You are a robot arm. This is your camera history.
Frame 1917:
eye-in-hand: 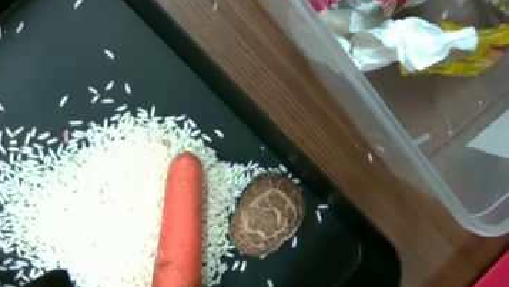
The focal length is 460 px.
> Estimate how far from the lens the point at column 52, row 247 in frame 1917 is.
10.6 in
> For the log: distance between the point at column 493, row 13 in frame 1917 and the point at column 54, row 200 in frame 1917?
11.5 in
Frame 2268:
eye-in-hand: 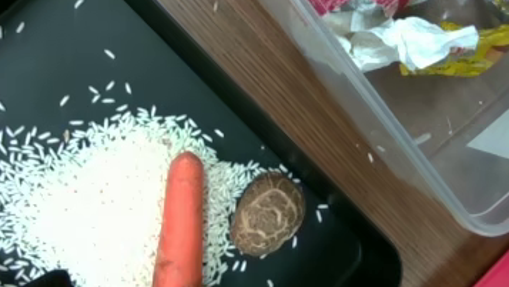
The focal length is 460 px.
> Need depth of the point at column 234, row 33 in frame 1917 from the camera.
10.8 in
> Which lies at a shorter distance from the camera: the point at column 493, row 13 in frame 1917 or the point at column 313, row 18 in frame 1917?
the point at column 313, row 18 in frame 1917
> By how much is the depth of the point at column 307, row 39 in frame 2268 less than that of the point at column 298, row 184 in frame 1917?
1.6 in
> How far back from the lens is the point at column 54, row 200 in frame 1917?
10.6 in
